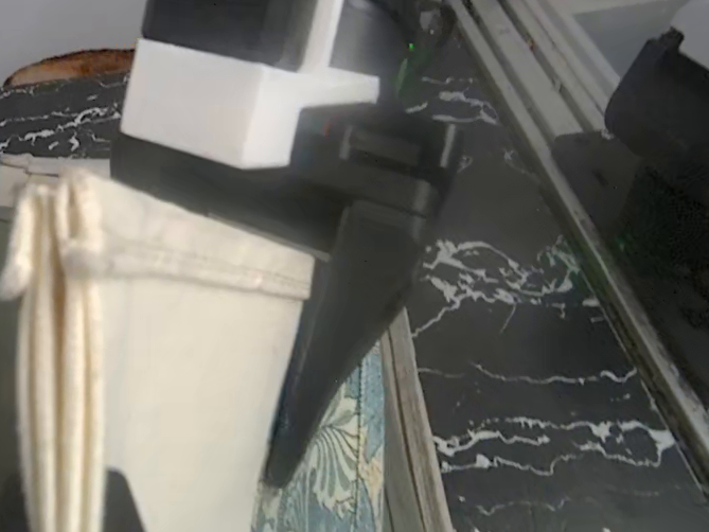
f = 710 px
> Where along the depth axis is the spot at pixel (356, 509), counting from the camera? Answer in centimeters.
It's roughly 22.1 centimeters from the lens.
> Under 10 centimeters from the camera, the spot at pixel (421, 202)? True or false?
False
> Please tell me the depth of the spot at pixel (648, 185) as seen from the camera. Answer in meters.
Approximately 0.546 meters.
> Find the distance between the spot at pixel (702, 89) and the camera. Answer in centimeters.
The camera is 47.7 centimeters from the spot at pixel (702, 89).
